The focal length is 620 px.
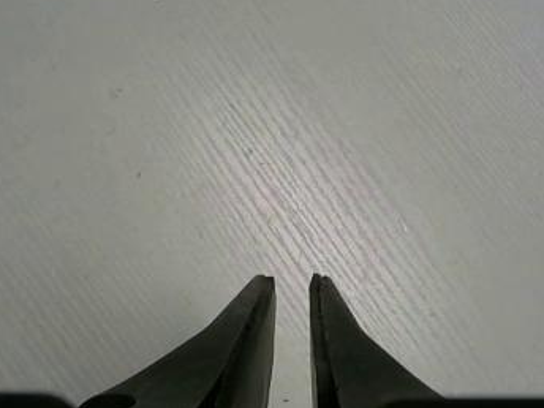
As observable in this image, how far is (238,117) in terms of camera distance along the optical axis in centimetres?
30.5

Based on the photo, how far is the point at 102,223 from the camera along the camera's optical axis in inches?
11.51

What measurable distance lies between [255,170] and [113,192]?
2.65 inches

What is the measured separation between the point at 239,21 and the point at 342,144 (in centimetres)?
8.1

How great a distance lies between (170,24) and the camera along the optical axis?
312 millimetres

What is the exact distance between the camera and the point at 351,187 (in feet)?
0.991

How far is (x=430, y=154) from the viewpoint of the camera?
30.8 centimetres

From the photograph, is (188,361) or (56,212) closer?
(188,361)

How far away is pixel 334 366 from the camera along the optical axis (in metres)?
0.091

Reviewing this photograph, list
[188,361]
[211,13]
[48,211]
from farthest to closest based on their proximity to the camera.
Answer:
[211,13] → [48,211] → [188,361]

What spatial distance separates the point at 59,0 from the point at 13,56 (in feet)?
0.115

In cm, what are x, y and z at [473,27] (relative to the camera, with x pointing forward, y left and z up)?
(32.2, -10.6, 9.3)

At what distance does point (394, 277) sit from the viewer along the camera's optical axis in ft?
0.969

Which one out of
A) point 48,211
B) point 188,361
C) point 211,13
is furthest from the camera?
point 211,13

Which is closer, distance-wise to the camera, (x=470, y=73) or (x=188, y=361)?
(x=188, y=361)

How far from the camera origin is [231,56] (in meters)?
0.311

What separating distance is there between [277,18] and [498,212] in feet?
0.488

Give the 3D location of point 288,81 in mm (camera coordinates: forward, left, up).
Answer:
(310, -9, 61)

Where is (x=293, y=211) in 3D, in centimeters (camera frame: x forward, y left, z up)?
(29.8, -1.1, -0.4)

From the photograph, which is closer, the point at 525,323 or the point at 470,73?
the point at 525,323

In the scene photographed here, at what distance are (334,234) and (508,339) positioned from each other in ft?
0.326

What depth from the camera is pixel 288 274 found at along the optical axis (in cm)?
29.3
